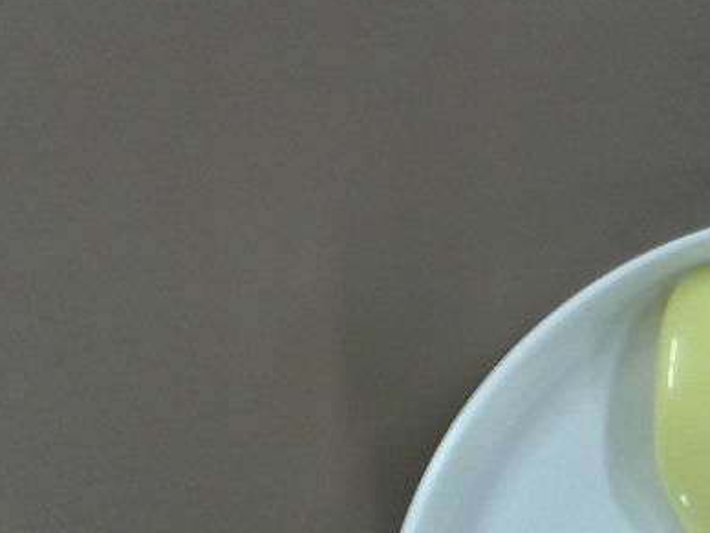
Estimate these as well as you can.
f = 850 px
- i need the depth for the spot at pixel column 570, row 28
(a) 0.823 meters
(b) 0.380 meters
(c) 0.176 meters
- c
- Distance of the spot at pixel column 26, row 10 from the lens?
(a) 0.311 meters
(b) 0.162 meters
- b
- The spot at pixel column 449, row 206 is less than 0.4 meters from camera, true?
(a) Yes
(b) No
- a
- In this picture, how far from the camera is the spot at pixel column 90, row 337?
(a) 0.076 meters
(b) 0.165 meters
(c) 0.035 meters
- b
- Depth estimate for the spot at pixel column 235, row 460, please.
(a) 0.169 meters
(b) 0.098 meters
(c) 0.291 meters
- a
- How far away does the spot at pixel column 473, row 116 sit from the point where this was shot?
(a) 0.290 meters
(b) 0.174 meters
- b
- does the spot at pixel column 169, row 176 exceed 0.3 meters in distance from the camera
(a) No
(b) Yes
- a
